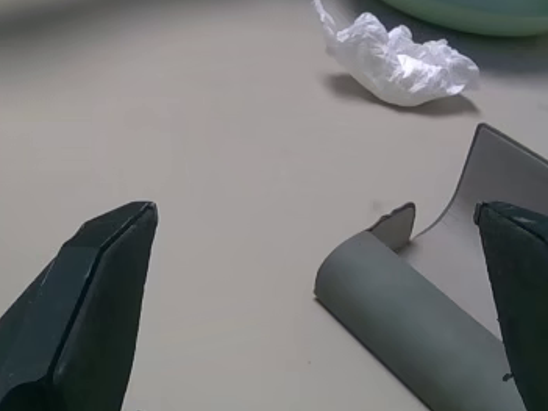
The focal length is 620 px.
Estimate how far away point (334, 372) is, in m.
0.207
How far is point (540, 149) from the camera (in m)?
0.338
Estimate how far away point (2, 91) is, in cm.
30.3
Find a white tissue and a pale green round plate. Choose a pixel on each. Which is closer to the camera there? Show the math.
White tissue: pixel (408, 74), depth ≈ 33.7 cm
Pale green round plate: pixel (539, 11), depth ≈ 41.6 cm
Compare the depths: 33.7 < 41.6
Answer: white tissue
